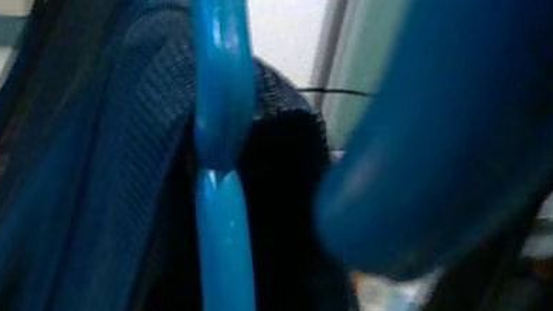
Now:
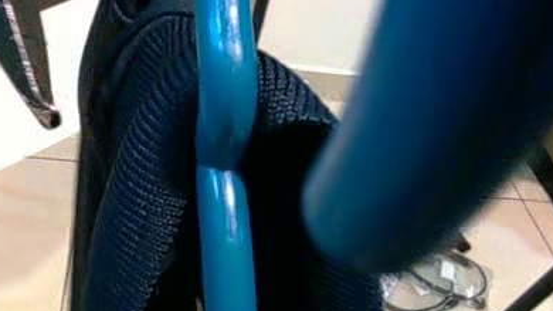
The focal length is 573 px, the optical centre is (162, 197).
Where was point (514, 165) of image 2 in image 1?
on the gripper
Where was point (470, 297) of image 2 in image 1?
out of view
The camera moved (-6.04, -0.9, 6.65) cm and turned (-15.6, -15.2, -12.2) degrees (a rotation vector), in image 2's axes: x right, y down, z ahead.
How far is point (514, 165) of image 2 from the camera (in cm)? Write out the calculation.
Same point in image 1: it moves with the camera, so can't triangulate
Depth by eye ≈ 6.5 cm
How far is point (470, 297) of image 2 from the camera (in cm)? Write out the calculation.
Same point in image 1: out of view, so can't triangulate
Depth by eye ≈ 109.8 cm
